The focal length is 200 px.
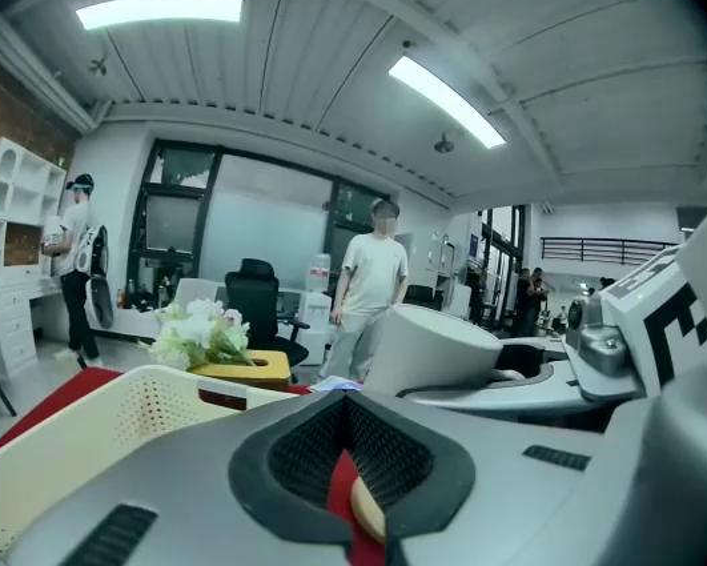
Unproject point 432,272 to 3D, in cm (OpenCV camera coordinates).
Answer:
(111.5, -15.6, 277.5)

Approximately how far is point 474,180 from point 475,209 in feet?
1.759

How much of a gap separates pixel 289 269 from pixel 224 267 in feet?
2.816

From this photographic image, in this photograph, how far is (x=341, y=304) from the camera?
1555 millimetres

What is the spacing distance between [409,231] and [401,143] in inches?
50.31

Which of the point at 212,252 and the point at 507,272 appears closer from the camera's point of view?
the point at 212,252

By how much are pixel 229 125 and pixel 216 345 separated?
268.8 centimetres

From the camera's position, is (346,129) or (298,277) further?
(298,277)

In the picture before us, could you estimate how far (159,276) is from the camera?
1882 mm

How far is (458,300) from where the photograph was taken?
9.541 ft

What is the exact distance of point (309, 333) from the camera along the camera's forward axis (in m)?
2.141

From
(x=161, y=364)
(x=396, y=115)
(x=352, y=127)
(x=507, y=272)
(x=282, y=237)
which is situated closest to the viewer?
(x=161, y=364)

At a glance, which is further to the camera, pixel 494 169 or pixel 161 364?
pixel 494 169

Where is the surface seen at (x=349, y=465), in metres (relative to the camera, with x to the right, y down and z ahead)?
(-0.003, 0.308, 0.267)

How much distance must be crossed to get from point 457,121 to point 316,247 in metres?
2.287

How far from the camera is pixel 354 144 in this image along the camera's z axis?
240.6 centimetres

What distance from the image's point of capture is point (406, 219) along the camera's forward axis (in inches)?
119.22

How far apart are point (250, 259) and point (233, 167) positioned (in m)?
1.630

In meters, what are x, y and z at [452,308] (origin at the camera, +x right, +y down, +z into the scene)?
(1.485, 0.371, 2.868)

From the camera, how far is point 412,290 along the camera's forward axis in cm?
222.7

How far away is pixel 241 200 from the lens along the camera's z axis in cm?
229.5

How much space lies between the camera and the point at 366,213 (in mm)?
3063

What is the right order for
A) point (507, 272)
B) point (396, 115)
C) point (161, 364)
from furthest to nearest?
1. point (507, 272)
2. point (396, 115)
3. point (161, 364)
